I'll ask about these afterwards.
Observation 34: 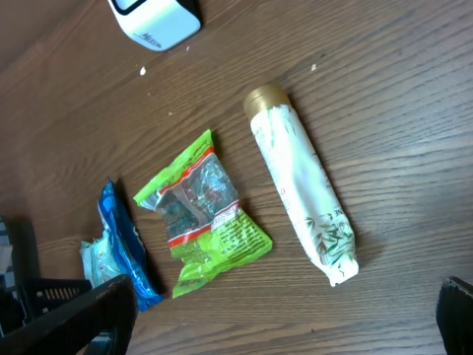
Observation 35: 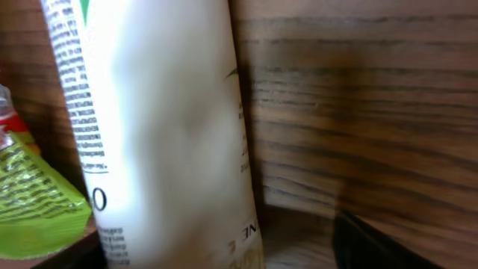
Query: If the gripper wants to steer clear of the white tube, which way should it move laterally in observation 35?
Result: right
